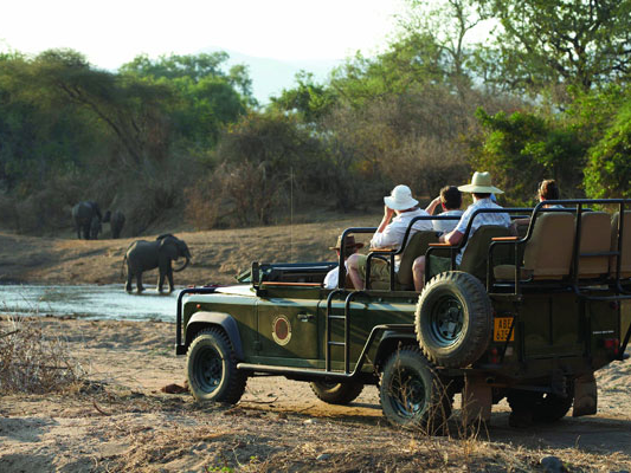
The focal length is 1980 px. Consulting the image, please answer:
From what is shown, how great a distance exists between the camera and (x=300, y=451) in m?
12.9

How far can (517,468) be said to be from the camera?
40.6 feet

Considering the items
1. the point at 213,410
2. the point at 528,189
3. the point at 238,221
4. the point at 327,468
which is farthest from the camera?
the point at 238,221

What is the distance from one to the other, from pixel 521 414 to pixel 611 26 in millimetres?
62251

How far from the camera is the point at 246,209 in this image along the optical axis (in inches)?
2752

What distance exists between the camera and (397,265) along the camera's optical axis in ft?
55.2

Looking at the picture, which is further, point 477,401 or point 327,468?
point 477,401

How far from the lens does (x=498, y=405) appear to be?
20.8m

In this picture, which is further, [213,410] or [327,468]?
[213,410]

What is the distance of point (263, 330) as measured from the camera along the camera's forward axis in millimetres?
18473

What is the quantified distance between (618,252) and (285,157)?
202 ft

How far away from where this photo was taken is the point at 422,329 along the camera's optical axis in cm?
1511

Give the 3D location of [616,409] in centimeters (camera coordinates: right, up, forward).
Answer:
(299, -173, 1970)

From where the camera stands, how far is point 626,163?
147 ft

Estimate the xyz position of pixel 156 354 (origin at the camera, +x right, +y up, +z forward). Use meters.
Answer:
(-2.25, -1.67, 28.11)

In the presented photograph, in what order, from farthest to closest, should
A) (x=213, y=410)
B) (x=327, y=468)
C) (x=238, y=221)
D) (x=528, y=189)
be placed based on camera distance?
(x=238, y=221) > (x=528, y=189) > (x=213, y=410) > (x=327, y=468)

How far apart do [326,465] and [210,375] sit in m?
7.43

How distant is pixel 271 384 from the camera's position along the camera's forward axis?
23.5m

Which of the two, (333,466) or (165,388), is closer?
(333,466)

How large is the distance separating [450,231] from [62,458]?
494 cm

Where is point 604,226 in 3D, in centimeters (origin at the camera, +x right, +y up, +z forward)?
(227, 8, 1558)

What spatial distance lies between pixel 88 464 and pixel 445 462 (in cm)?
254

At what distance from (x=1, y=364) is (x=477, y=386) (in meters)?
6.64
